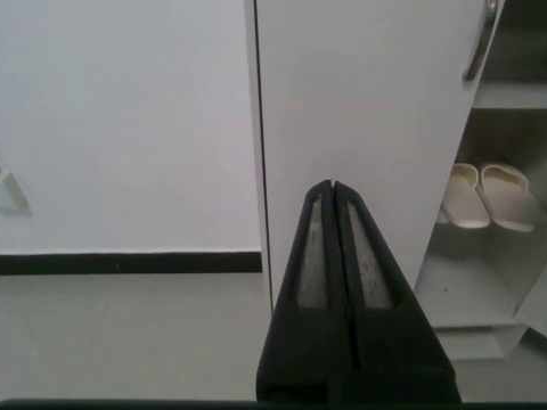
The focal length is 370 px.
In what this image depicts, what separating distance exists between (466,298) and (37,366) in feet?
3.05

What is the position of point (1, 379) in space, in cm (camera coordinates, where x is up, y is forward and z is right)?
(-37.0, 82.3, -57.1)

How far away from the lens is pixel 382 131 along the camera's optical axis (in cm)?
44.0

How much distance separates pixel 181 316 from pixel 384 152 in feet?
2.17

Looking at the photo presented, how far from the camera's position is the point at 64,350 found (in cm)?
86.0

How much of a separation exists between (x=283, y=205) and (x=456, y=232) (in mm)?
571

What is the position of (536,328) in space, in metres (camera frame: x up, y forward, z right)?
(-0.237, 0.669, 0.502)

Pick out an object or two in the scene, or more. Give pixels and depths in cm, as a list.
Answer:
- closed door [360,115]: 42.6 cm

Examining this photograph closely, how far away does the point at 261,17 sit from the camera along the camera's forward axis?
361 millimetres

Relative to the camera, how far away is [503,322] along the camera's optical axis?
2.302 ft

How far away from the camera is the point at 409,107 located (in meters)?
0.42

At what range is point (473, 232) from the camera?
867 mm

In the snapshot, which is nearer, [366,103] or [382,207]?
[366,103]

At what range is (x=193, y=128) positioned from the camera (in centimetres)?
75.1

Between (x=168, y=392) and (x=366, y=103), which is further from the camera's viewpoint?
(x=168, y=392)

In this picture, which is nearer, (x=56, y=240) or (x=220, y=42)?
(x=220, y=42)

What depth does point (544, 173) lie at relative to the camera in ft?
2.08

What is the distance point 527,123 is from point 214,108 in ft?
1.99
